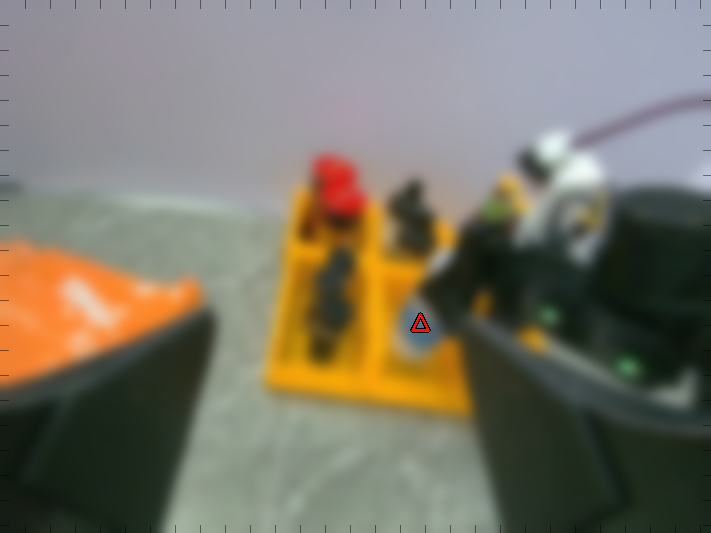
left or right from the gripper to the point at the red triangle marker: right
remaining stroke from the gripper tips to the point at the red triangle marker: 6.6 inches
